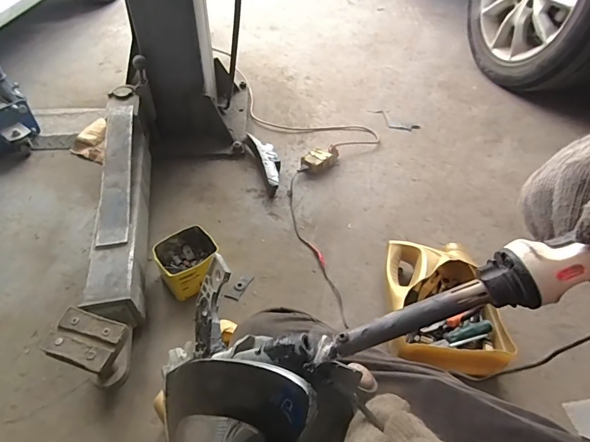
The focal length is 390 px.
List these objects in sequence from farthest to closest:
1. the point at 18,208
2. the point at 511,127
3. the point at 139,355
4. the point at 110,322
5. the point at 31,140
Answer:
the point at 511,127 → the point at 31,140 → the point at 18,208 → the point at 139,355 → the point at 110,322

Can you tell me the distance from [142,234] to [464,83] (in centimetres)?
146.6

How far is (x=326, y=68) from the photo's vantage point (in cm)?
181.4

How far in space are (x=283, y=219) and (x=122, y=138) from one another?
1.651ft

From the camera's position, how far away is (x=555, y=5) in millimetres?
1459

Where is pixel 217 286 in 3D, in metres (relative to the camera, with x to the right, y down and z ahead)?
(-0.062, 0.052, 0.305)

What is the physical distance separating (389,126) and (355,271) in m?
0.713

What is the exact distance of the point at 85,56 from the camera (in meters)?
1.915

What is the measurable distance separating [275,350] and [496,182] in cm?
120.1

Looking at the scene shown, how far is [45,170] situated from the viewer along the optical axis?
4.036 feet

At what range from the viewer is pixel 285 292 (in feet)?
3.012

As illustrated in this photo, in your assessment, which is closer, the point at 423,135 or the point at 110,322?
the point at 110,322

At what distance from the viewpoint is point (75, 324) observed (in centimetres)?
63.8

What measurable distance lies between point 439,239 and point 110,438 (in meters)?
0.882

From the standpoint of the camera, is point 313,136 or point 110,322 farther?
point 313,136

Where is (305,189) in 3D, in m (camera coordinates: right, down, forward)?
(0.029, -0.096, 1.197)

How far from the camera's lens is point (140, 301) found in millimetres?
812

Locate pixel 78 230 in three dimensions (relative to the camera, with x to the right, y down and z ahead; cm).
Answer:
(-60.7, 2.8, 104.4)

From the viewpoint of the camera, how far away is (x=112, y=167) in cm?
97.3

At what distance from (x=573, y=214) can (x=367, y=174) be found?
1.063 meters

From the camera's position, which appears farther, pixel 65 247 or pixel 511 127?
pixel 511 127

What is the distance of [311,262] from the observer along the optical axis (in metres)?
0.979

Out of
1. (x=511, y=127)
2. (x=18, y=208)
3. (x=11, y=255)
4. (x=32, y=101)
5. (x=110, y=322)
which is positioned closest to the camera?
(x=110, y=322)
